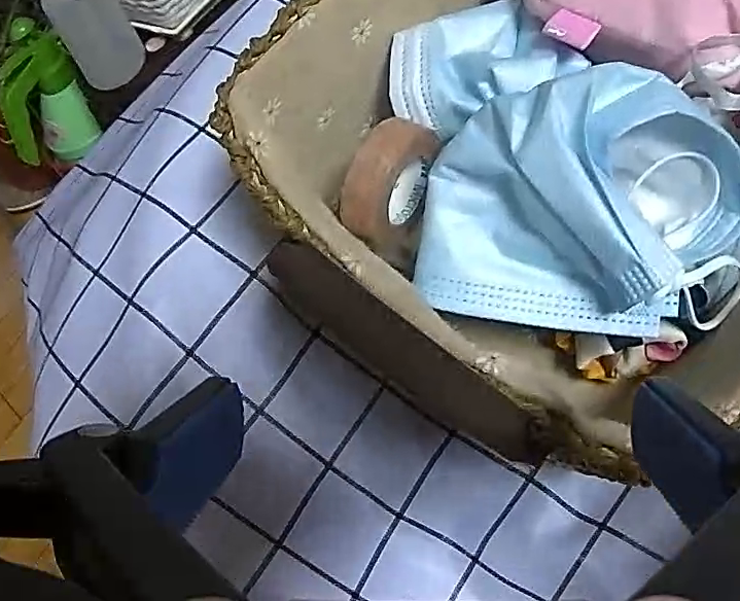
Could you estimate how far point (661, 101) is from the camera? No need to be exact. 8 inches
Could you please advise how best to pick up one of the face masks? Grip it gently by an ear loop or an edge so that it isn't torn or crushed.
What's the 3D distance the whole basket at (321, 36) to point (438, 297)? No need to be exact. 4 inches
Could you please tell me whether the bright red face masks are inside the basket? There are face masks in the basket, but they are light blue rather than bright red.
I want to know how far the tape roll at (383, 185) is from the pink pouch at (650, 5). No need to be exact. 4 inches
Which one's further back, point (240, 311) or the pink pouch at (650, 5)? Point (240, 311)
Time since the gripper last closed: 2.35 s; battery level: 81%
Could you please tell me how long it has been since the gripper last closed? 2.35 s
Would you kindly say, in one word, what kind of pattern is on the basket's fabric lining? Floral
